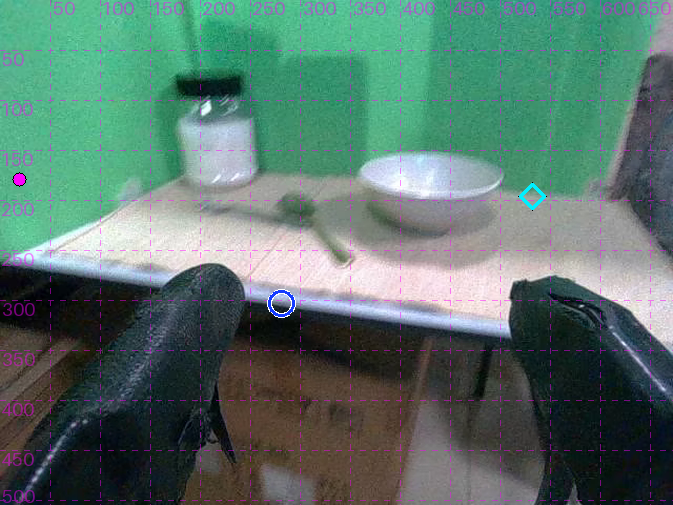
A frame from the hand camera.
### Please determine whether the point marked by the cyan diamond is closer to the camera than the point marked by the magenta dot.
no

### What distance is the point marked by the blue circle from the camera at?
about 0.368 m

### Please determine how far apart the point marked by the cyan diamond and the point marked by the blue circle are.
about 0.412 m

